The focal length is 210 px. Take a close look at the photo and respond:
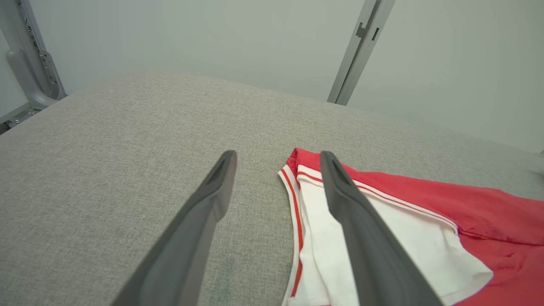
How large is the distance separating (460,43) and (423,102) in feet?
0.66

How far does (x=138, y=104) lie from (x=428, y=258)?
1.238 feet

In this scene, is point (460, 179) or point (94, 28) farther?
point (94, 28)

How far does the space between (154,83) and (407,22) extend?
26.67 inches

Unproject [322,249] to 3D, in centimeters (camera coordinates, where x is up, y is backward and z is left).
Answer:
(-8.6, -16.9, -4.1)

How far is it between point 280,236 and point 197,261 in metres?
0.12

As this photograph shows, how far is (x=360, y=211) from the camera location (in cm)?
7.0

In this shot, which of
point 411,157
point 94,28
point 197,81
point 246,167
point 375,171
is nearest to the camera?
point 246,167

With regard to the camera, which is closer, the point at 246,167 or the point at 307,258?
the point at 307,258

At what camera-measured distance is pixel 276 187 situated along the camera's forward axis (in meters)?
0.21

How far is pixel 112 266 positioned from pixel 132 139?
139mm

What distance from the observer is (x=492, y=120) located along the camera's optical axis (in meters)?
0.75

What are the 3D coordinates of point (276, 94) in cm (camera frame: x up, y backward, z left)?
(10.0, -40.3, -0.7)

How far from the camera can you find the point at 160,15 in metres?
0.58

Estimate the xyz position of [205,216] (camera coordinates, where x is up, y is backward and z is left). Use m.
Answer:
(-0.024, -0.072, 0.023)

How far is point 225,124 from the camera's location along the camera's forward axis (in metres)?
0.28

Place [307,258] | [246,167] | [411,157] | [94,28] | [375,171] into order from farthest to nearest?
[94,28]
[411,157]
[375,171]
[246,167]
[307,258]

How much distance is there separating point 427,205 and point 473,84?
29.21 inches

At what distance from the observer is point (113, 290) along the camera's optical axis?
12.9 centimetres

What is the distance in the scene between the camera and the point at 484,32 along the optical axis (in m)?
0.58

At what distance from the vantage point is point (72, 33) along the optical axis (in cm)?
60.1

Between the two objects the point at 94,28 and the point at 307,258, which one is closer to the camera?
the point at 307,258

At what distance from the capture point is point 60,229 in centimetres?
14.7
